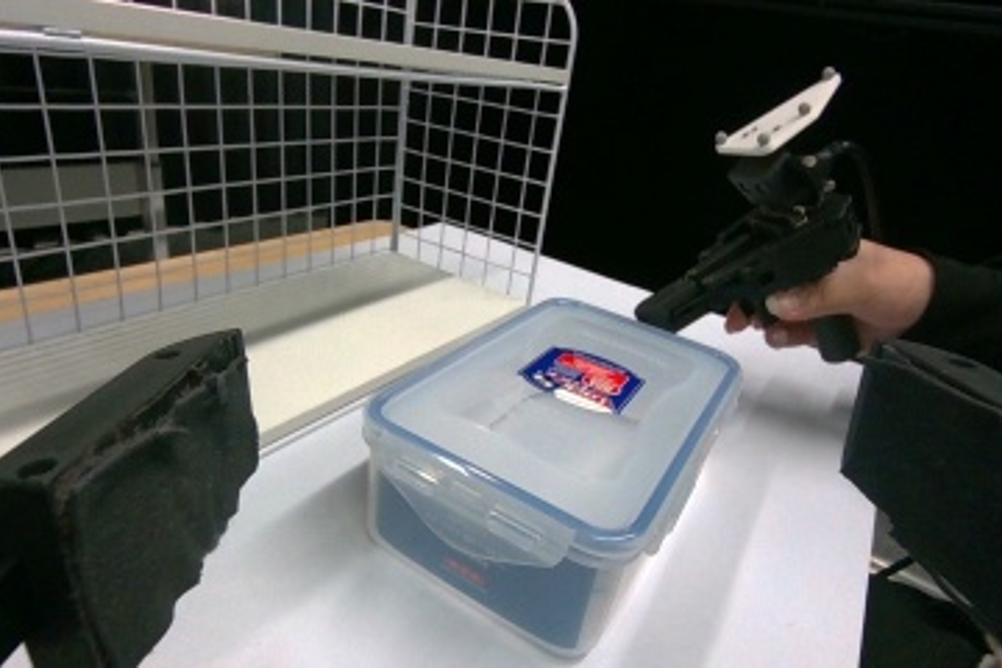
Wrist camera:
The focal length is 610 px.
Prompt: Is the container located at [538, 438]'s width bigger than 30 centimetres? Answer yes or no.
Response: no

Prompt: Tell me the distance from the viewpoint to the container located at [538, 438].
Response: 24.5 centimetres

